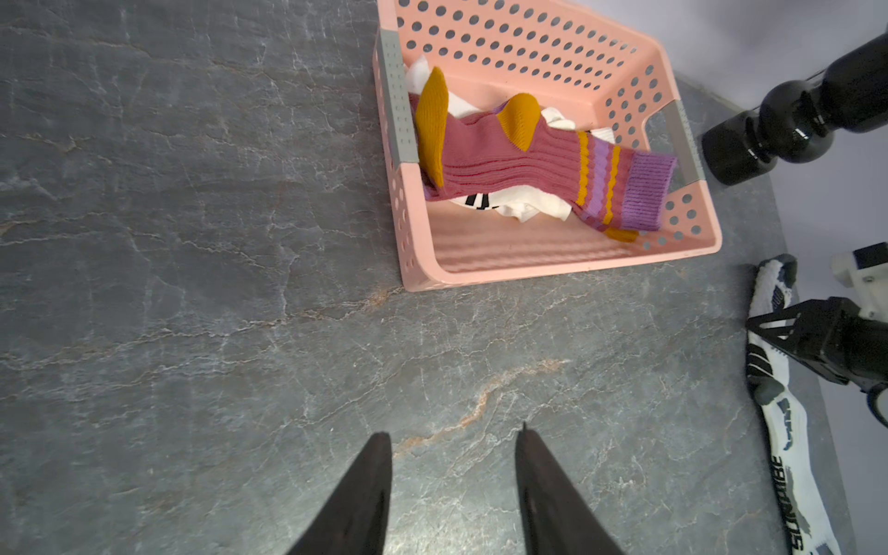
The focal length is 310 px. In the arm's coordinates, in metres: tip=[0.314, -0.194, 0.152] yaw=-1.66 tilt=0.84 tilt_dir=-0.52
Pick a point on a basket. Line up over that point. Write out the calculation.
Basket: pixel (544, 49)
Going straight down, the gripper lands at: (448, 450)
Offset right in the picture ≈ 0.136 m
Offset up in the picture ≈ 0.295 m
Picture right, in the arm's axes = (cos(yaw), sin(yaw)) = (cos(-1.66), sin(-1.66)) = (-0.089, -0.996)
Picture up, in the arm's axes = (-sin(yaw), cos(yaw)) = (0.996, -0.089)
Move = offset right × picture right + offset up × picture up = 0.136 × (-0.089, -0.996) + 0.295 × (0.996, -0.089) = (0.282, -0.162) m
New position = tip + move = (0.314, -0.194) + (0.282, -0.162) = (0.596, -0.356) m
Length of the move = √(0.282² + (-0.162)²) = 0.325 m
Lined up before moving (within 0.02 m)? 0.325 ≥ 0.02, so no
